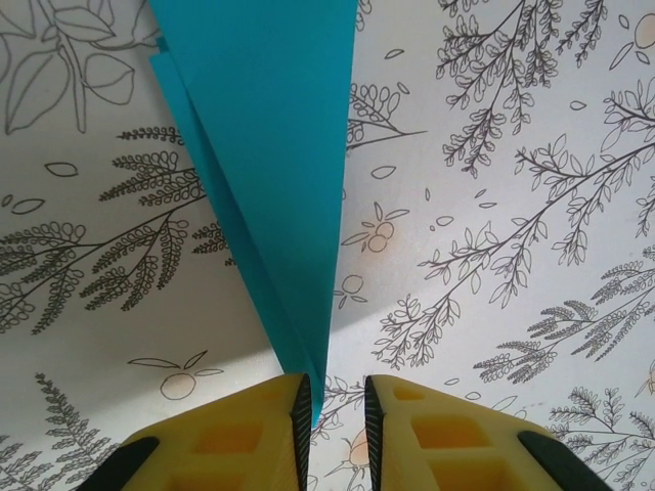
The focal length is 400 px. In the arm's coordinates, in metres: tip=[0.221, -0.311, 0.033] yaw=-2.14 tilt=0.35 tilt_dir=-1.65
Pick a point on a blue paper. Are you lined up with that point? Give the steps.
Blue paper: at (262, 65)
Spot straight below the gripper: (327, 371)
Offset right in the image: about -0.012 m
Offset up in the image: about 0.072 m
Image right, in the arm's axes = (cos(yaw), sin(yaw)) = (cos(-2.14), sin(-2.14)) = (-0.539, -0.842)
Image up, in the arm's axes = (-sin(yaw), cos(yaw)) = (0.842, -0.539)
Move = offset right * image right + offset up * image up = -0.012 * (-0.539, -0.842) + 0.072 * (0.842, -0.539) = (0.067, -0.029) m
New position = tip + move = (0.221, -0.311) + (0.067, -0.029) = (0.288, -0.340) m
Length of the move = sqrt(0.067^2 + (-0.029)^2) = 0.073 m
Lined up (within 0.02 m)? 0.073 >= 0.02, so no
